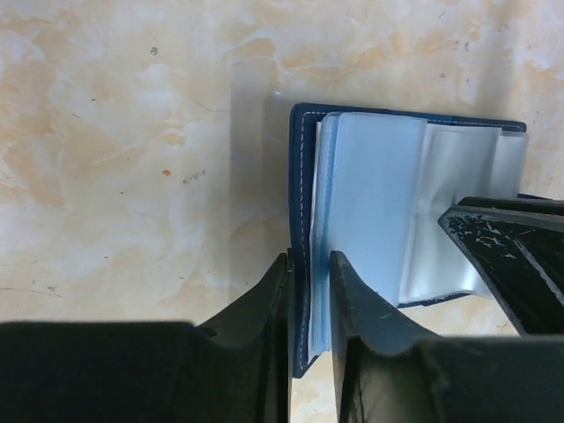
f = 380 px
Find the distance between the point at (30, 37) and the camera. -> About 117mm.
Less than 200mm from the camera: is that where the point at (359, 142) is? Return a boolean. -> True
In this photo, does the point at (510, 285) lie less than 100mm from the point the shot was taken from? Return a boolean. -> False
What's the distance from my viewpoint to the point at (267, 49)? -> Roughly 143mm from the viewpoint.
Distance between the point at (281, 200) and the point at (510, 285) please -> ~109mm
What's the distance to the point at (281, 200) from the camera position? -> 162mm.
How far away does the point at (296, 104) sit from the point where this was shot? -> Roughly 143mm.
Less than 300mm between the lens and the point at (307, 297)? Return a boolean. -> True
